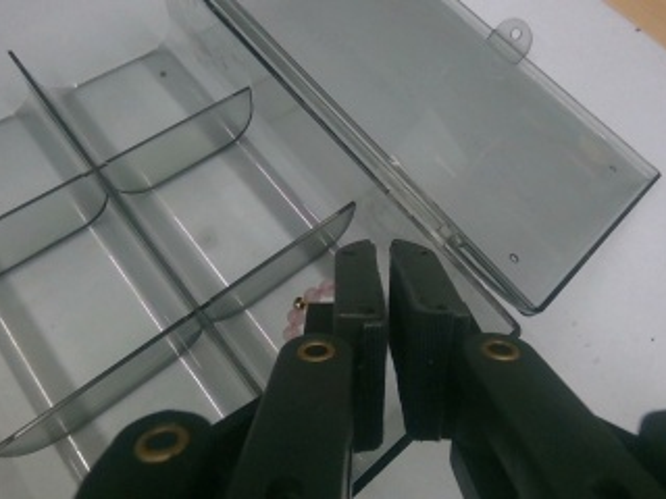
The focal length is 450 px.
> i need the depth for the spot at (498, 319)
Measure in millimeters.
119mm
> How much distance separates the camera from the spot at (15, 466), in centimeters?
13.2cm
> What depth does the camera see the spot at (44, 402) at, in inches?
5.4in
